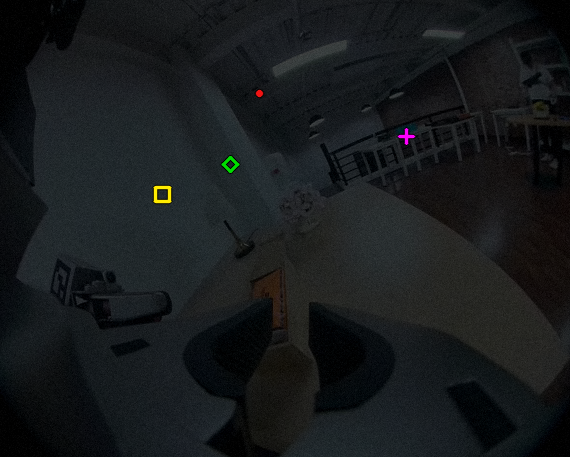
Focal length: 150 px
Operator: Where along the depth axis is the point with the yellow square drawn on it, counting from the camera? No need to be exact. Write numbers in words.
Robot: sixty-nine centimetres
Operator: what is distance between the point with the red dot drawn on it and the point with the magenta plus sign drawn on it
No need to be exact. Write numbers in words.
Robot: three hundred two centimetres
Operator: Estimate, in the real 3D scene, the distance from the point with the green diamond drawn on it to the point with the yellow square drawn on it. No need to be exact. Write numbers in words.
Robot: sixty-six centimetres
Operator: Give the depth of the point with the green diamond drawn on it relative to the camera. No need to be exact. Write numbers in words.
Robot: one hundred twenty centimetres
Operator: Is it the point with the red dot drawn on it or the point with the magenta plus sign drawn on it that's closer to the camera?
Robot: the point with the magenta plus sign drawn on it
